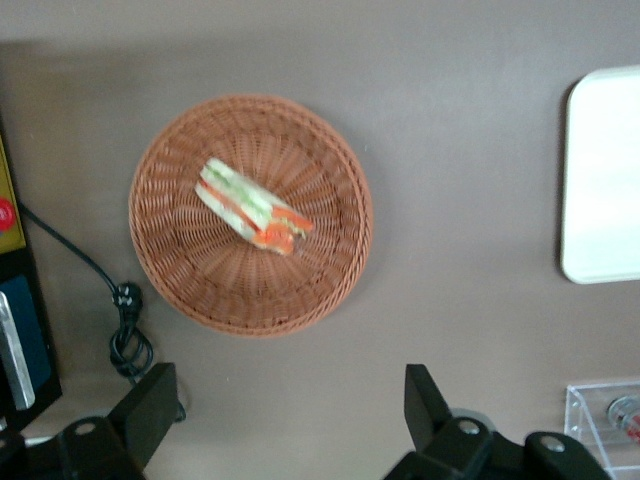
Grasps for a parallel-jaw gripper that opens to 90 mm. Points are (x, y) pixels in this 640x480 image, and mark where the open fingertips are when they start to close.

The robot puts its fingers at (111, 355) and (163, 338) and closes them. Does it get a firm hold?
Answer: Yes

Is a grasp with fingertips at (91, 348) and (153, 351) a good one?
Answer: No

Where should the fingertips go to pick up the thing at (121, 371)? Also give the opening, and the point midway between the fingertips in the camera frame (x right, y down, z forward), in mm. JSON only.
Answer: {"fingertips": [[111, 329], [150, 323]], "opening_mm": 57, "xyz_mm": [-267, 113, 538]}

